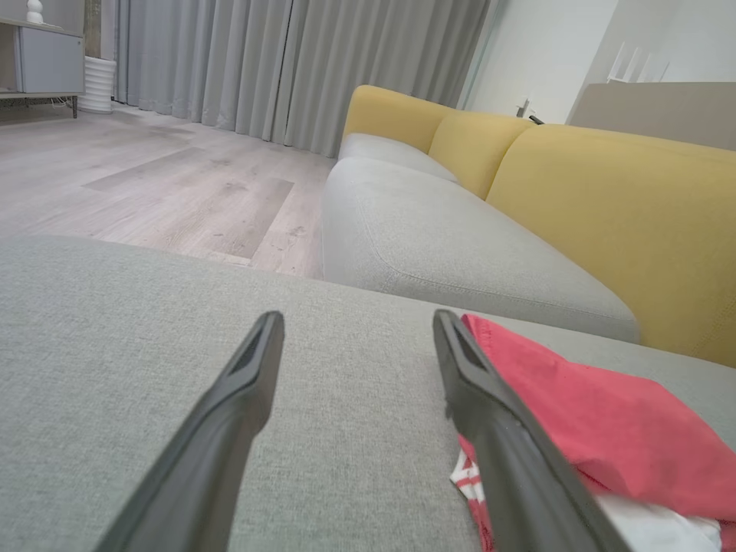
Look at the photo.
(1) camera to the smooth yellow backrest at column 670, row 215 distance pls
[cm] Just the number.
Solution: 77
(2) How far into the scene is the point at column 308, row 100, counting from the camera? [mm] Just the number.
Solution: 3363
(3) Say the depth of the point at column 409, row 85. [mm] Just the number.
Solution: 3379
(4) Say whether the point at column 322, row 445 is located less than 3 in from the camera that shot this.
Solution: no
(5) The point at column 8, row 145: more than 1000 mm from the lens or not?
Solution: yes
